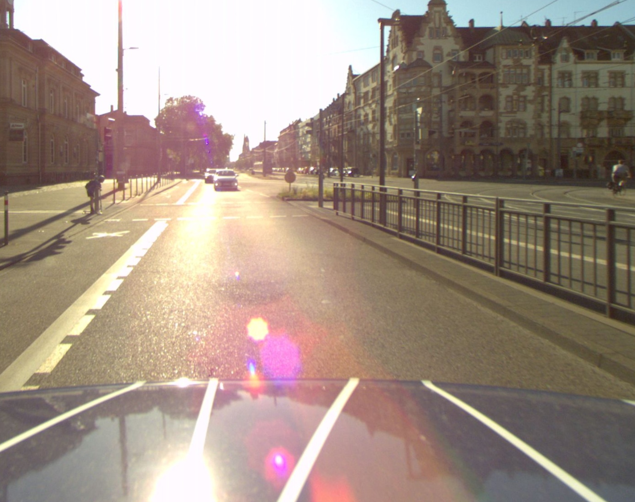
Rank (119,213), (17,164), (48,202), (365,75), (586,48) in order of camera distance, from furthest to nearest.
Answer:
(365,75) > (586,48) > (17,164) > (48,202) > (119,213)

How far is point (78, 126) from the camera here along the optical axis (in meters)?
35.8

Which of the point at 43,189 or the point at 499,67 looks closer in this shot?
the point at 43,189

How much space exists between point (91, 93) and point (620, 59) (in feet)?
232

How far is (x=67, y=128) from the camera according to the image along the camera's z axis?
33.0 metres

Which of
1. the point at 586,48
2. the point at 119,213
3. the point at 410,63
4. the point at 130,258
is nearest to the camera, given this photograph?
the point at 130,258

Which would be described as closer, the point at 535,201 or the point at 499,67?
the point at 535,201

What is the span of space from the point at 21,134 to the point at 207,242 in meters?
24.7

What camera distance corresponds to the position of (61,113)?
103ft

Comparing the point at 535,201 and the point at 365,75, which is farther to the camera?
the point at 365,75

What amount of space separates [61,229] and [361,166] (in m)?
72.8

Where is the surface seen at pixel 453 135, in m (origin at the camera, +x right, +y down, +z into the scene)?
(17.69, -16.04, 61.12)

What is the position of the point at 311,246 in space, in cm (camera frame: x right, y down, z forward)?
(-22, -11, 875)

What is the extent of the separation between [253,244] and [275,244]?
0.48 meters

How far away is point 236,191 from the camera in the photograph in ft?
88.2

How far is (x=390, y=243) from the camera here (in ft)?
28.7

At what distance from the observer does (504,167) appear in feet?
211

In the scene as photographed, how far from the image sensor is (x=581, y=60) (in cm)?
6342

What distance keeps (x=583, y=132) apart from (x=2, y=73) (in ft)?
233

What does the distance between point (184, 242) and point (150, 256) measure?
55.4 inches

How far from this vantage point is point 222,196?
22106 millimetres

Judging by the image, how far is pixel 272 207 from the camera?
16.2 meters

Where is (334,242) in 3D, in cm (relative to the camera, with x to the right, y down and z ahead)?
(24, -21, 925)
